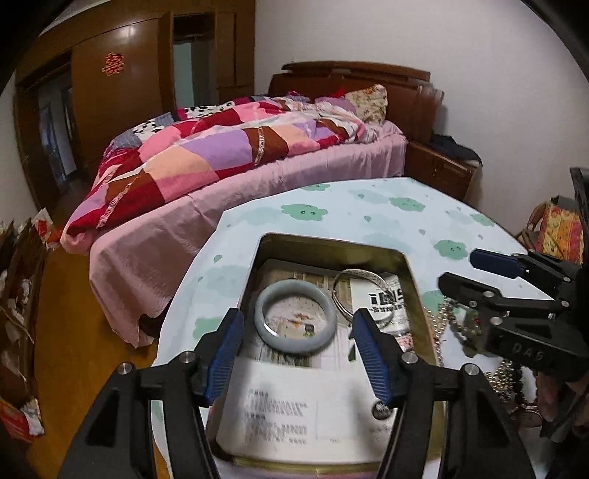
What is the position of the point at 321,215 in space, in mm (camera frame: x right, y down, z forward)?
(35, -56, 327)

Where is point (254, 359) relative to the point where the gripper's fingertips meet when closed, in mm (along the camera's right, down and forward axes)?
(-34, 50, 37)

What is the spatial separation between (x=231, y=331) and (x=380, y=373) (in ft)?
0.220

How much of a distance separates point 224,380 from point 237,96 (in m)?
3.617

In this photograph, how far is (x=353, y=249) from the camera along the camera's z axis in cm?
22.6

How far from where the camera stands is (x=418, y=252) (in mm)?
282

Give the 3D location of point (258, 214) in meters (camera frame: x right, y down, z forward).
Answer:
(-0.056, -0.057, 0.323)

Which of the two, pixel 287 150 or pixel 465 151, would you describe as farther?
pixel 465 151

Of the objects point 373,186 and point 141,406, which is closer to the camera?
point 141,406

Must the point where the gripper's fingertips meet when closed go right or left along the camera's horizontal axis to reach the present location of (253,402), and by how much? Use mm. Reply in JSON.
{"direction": "left", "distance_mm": 32}

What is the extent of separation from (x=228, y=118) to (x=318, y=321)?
3.636 feet

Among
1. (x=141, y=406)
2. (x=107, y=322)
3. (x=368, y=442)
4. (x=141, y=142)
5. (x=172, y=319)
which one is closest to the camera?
(x=141, y=406)

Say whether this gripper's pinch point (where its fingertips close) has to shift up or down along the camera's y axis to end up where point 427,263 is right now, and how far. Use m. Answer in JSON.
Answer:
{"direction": "up", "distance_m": 0.022}

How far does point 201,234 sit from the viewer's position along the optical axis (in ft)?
2.327

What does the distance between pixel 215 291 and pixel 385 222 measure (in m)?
0.257

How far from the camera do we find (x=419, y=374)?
2.48 inches

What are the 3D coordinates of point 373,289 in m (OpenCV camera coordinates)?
(0.082, 0.038, 0.233)

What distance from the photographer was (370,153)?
3.810ft

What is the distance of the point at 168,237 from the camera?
633mm

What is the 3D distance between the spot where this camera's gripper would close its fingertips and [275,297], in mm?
87

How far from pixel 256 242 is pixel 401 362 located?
23.2 cm

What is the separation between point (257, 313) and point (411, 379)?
0.142 m

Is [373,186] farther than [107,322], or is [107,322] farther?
[107,322]

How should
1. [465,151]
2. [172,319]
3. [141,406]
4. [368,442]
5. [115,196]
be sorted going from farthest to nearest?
[465,151], [115,196], [172,319], [368,442], [141,406]

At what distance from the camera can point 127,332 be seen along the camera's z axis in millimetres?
625

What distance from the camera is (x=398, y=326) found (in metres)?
0.195

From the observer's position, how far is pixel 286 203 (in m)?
0.345
